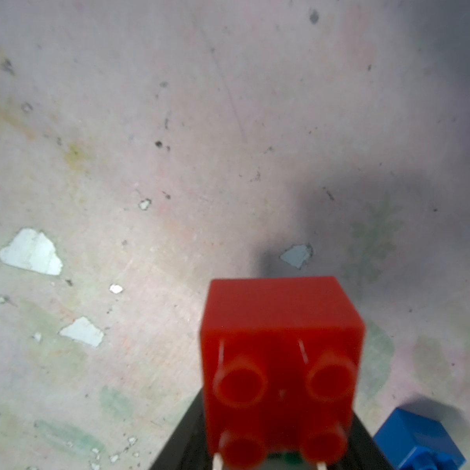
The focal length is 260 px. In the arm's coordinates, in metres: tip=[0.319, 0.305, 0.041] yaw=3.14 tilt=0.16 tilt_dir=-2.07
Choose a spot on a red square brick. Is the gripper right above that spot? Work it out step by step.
Red square brick: at (281, 358)
Going straight down, the gripper lands at: (256, 336)
Error right in the picture ≈ 0.002 m
Error up in the picture ≈ 0.038 m (as if seen from straight overhead; perspective puts the point's pixel below the landing spot)
Picture right, in the arm's axes = (cos(yaw), sin(yaw)) = (cos(3.14), sin(3.14)) = (-1.000, 0.002)
Picture up, in the arm's axes = (-sin(yaw), cos(yaw)) = (-0.002, -1.000)
Move = error right × picture right + error up × picture up = 0.002 × (-1.000, 0.002) + 0.038 × (-0.002, -1.000) = (-0.002, -0.038) m
New position = tip + move = (0.319, 0.305) + (-0.002, -0.038) = (0.317, 0.267) m
Length of the move = √((-0.002)² + (-0.038)²) = 0.038 m
Lined up (within 0.02 m)? 0.038 ≥ 0.02, so no
